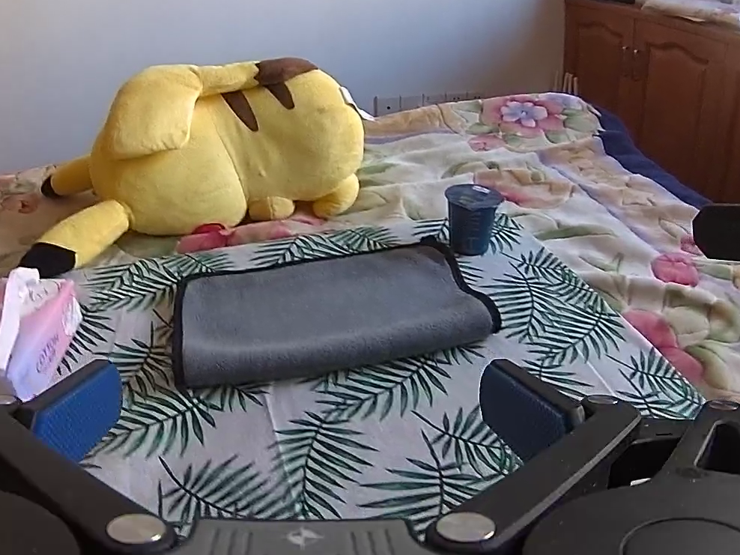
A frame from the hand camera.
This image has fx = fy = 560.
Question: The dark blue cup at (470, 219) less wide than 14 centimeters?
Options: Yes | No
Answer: Yes

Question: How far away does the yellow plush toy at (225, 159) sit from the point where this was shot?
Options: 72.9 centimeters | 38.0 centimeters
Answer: 72.9 centimeters

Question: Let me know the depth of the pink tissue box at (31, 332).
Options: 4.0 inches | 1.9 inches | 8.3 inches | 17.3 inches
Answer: 17.3 inches

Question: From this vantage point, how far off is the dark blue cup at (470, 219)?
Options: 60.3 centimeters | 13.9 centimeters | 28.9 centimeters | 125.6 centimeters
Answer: 60.3 centimeters

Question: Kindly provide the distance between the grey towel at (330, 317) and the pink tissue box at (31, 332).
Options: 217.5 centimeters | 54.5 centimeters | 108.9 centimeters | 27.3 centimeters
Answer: 27.3 centimeters

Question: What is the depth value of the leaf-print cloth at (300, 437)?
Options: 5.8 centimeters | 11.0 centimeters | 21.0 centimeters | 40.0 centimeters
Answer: 40.0 centimeters

